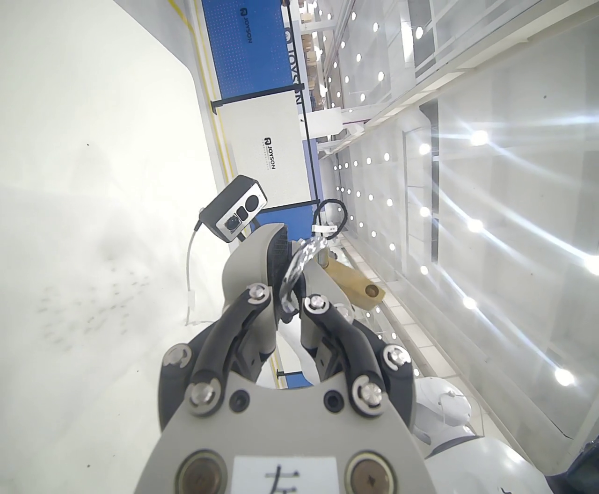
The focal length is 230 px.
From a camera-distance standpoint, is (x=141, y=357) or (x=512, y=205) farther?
(x=512, y=205)

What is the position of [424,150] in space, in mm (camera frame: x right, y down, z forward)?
(2702, -1964, 4444)

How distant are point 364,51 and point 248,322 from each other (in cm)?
669.2

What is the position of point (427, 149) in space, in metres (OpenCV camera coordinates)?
(2.721, -1.949, 4.361)

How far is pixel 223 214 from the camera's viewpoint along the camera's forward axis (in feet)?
0.706

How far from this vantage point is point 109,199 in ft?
0.842

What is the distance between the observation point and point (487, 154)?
3327mm

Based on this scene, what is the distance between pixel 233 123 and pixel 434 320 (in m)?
5.567

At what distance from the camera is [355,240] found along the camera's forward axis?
7427mm

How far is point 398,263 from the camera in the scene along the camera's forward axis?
5.944 meters

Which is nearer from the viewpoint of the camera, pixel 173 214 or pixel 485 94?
pixel 173 214

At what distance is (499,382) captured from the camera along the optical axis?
373.4 centimetres

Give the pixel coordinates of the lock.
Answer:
[355, 286]

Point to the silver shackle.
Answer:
[304,257]

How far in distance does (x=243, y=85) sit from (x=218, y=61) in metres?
0.356

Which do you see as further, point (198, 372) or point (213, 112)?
point (213, 112)

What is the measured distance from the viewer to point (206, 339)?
7.6 centimetres

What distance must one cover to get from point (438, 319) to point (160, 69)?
6028mm

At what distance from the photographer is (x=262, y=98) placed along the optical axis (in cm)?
246.5
